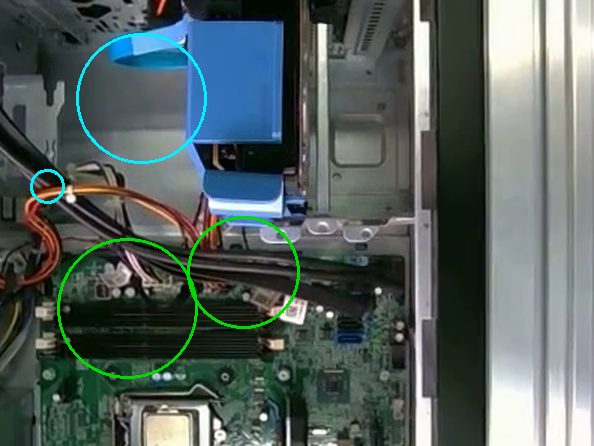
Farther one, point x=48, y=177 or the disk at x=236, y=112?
point x=48, y=177
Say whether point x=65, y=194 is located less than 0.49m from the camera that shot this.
yes
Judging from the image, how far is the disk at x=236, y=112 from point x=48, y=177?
0.221m
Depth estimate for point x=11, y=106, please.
0.351m
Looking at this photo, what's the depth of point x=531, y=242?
0.405m
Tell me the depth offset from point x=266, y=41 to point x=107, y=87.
0.284m
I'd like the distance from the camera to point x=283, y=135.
0.129m
